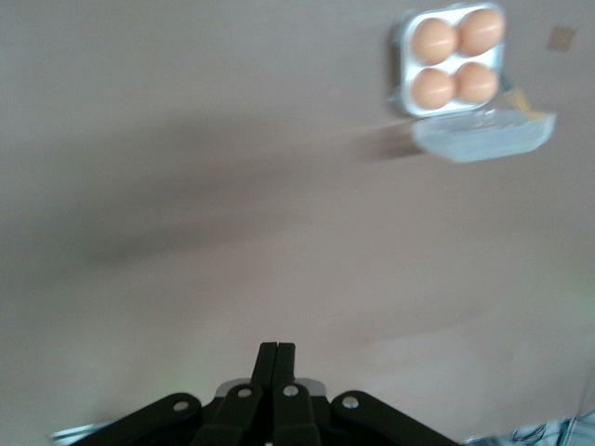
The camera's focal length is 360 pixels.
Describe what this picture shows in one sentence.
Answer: A black robot gripper points over a plain light surface with an open clear carton of four brown eggs near the top right.
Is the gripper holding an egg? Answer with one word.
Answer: No
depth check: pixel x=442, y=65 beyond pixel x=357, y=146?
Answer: nope
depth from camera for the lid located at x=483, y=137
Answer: 32.2 cm
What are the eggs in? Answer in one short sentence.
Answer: The eggs are in an open clear plastic carton.
